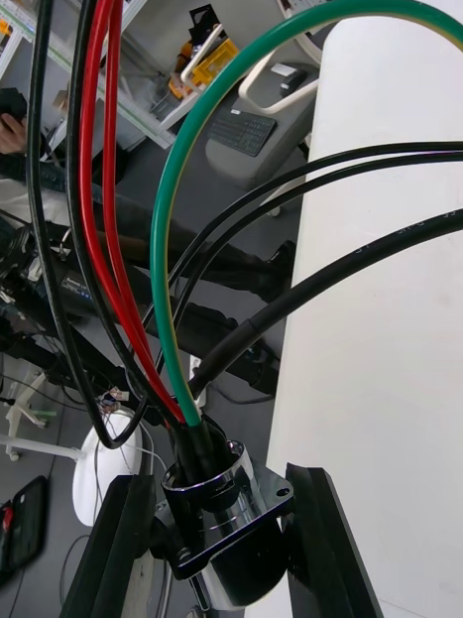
From where the picture was taken, the surface at (244, 517) is about 3 in away.
From where the picture was taken, the surface at (402, 410) is about 14 in away.
From where the picture was taken, the surface at (153, 28) is about 102 in away.
From where the picture was taken, the surface at (276, 511) is about 3 in away.
From where the picture was taken, the surface at (216, 187) is about 90 in away.
From where the picture was taken, the surface at (341, 368) is about 17 in away.
